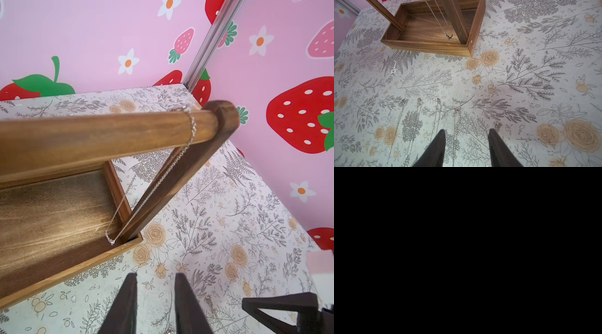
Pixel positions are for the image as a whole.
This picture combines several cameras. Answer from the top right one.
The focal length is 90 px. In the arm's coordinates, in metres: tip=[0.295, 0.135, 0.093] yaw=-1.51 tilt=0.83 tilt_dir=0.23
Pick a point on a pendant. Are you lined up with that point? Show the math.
Pendant: at (449, 35)
Where the gripper would land, going straight down: (474, 128)
Error right in the picture ≈ -0.065 m
Error up in the picture ≈ 0.213 m
Picture right, in the arm's axes = (cos(yaw), sin(yaw)) = (cos(-1.51), sin(-1.51)) = (0.061, -0.998)
Picture up, in the arm's axes = (-sin(yaw), cos(yaw)) = (0.998, 0.061)
Move = error right × picture right + error up × picture up = -0.065 × (0.061, -0.998) + 0.213 × (0.998, 0.061) = (0.209, 0.078) m
Target = tip + move = (0.295, 0.135) + (0.209, 0.078) = (0.504, 0.213) m
Length of the move = √(0.209² + 0.078²) = 0.223 m
Lined up (within 0.02 m)? 0.223 ≥ 0.02, so no
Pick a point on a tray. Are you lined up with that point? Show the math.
Tray: at (427, 47)
Where the gripper would land, going straight down: (474, 128)
Error right in the picture ≈ -0.111 m
Error up in the picture ≈ 0.169 m
Picture right, in the arm's axes = (cos(yaw), sin(yaw)) = (cos(-1.51), sin(-1.51)) = (0.061, -0.998)
Picture up, in the arm's axes = (-sin(yaw), cos(yaw)) = (0.998, 0.061)
Move = error right × picture right + error up × picture up = -0.111 × (0.061, -0.998) + 0.169 × (0.998, 0.061) = (0.162, 0.121) m
Target = tip + move = (0.295, 0.135) + (0.162, 0.121) = (0.457, 0.256) m
Length of the move = √(0.162² + 0.121²) = 0.202 m
Lined up (within 0.02 m)? 0.202 ≥ 0.02, so no
